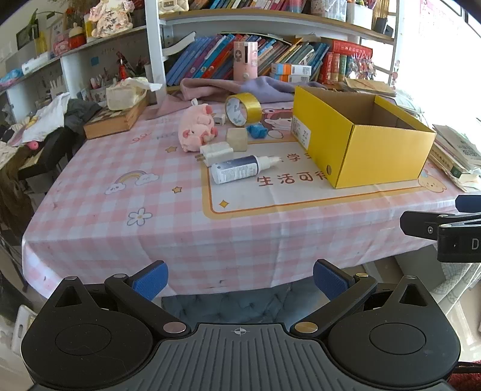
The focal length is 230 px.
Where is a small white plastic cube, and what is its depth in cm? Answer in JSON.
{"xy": [236, 137], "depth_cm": 42.6}
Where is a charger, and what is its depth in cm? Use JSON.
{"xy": [218, 152], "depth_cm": 39.2}
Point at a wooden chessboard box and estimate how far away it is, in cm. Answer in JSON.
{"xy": [107, 122], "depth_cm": 51.4}
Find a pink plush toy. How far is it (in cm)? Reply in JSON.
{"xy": [197, 129], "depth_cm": 41.1}
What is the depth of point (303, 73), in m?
0.720
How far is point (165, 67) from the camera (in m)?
0.701
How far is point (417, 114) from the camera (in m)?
0.591
